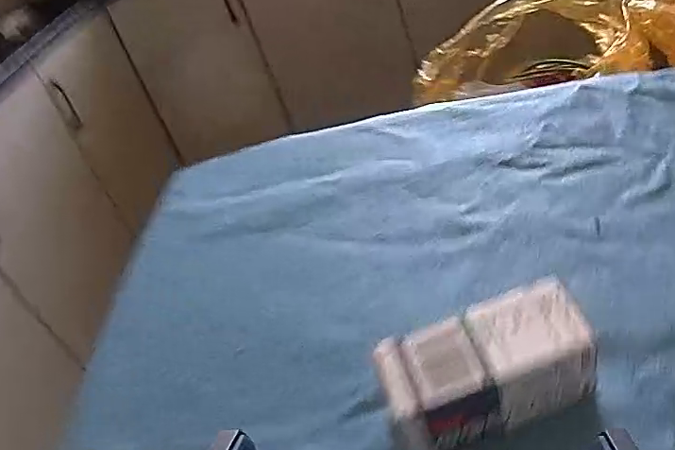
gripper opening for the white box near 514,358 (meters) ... 0.05
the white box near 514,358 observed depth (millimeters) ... 201
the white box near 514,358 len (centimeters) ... 8
